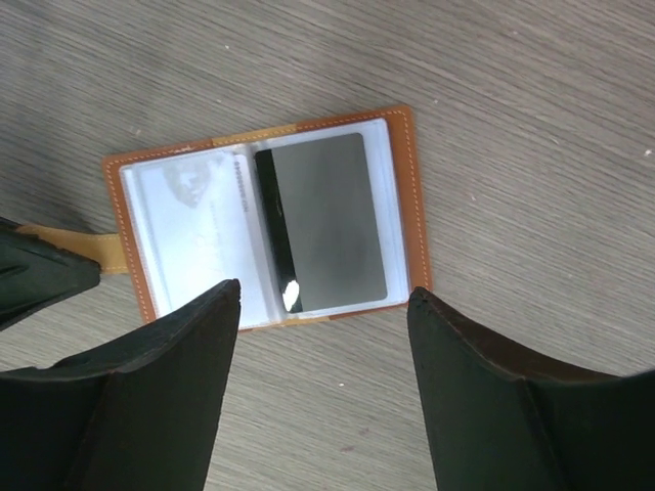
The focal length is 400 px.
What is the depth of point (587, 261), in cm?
21.4
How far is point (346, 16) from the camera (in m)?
0.191
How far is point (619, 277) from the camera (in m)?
0.215
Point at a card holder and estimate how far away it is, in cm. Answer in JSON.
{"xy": [303, 210], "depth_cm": 20.5}
